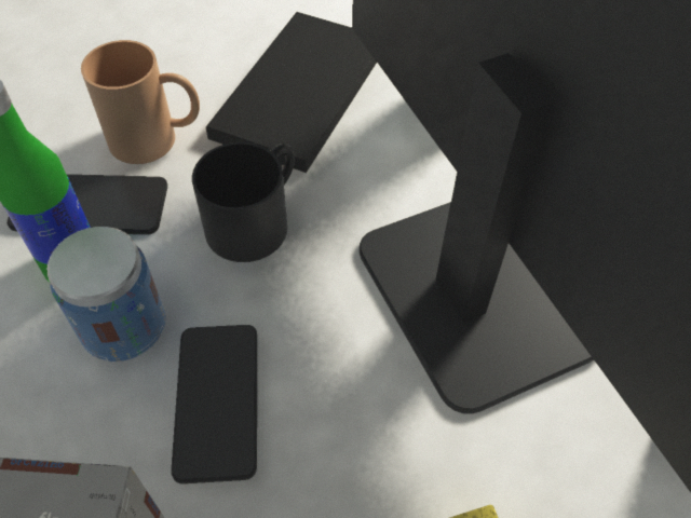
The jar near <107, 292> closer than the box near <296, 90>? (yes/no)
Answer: yes
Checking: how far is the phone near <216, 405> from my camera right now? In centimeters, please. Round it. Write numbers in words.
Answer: sixty-five centimetres
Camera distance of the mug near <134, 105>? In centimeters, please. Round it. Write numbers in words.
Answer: seventy-six centimetres
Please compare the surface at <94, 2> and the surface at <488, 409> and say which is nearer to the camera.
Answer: the surface at <488, 409>
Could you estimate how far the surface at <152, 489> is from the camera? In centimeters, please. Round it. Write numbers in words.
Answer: sixty-one centimetres
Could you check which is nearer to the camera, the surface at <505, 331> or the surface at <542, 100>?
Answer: the surface at <542, 100>
